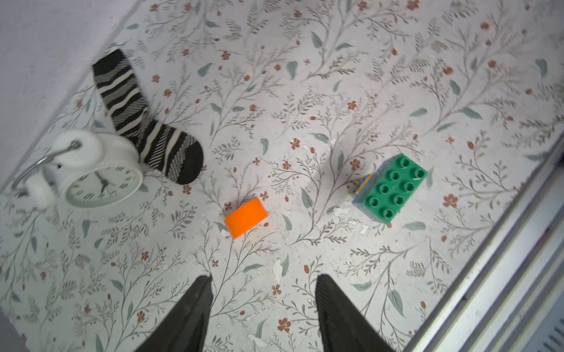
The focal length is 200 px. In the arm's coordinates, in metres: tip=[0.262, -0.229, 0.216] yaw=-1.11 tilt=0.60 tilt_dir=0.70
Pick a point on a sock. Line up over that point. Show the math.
Sock: at (144, 122)
Where the gripper would land: (291, 226)
Offset right in the picture: about -0.258 m
Offset up in the picture: about 0.168 m
Picture right, in the arm's axes = (cos(yaw), sin(yaw)) = (cos(-1.11), sin(-1.11)) = (0.445, -0.896)
Picture up, in the arm's axes = (-sin(yaw), cos(yaw)) = (0.896, 0.445)
Move = offset right * picture right + offset up * picture up = -0.258 * (0.445, -0.896) + 0.168 * (0.896, 0.445) = (0.036, 0.306) m
Goal = tip + move = (0.262, -0.229) + (0.036, 0.306) = (0.298, 0.077) m
Length of the move = sqrt(0.036^2 + 0.306^2) = 0.308 m
Lined up already (within 0.02 m)? 0.308 >= 0.02, so no
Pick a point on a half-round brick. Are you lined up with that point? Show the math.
Half-round brick: at (246, 217)
Where the gripper would land: (291, 226)
Offset right in the picture: about -0.063 m
Offset up in the picture: about 0.015 m
Picture right, in the arm's axes = (cos(yaw), sin(yaw)) = (cos(-1.11), sin(-1.11)) = (0.445, -0.896)
Picture up, in the arm's axes = (-sin(yaw), cos(yaw)) = (0.896, 0.445)
Move = offset right * picture right + offset up * picture up = -0.063 * (0.445, -0.896) + 0.015 * (0.896, 0.445) = (-0.015, 0.063) m
Goal = tip + move = (0.262, -0.229) + (-0.015, 0.063) = (0.247, -0.166) m
Length of the move = sqrt((-0.015)^2 + 0.063^2) = 0.065 m
Lined up (within 0.02 m)? 0.065 >= 0.02, so no
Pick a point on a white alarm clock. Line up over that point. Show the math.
White alarm clock: at (104, 183)
Where the gripper would land: (291, 226)
Offset right in the picture: about -0.269 m
Offset up in the picture: about 0.062 m
Picture right, in the arm's axes = (cos(yaw), sin(yaw)) = (cos(-1.11), sin(-1.11)) = (0.445, -0.896)
Picture up, in the arm's axes = (-sin(yaw), cos(yaw)) = (0.896, 0.445)
Move = offset right * picture right + offset up * picture up = -0.269 * (0.445, -0.896) + 0.062 * (0.896, 0.445) = (-0.064, 0.269) m
Goal = tip + move = (0.262, -0.229) + (-0.064, 0.269) = (0.198, 0.040) m
Length of the move = sqrt((-0.064)^2 + 0.269^2) = 0.277 m
Lined up already (within 0.02 m)? 0.277 >= 0.02, so no
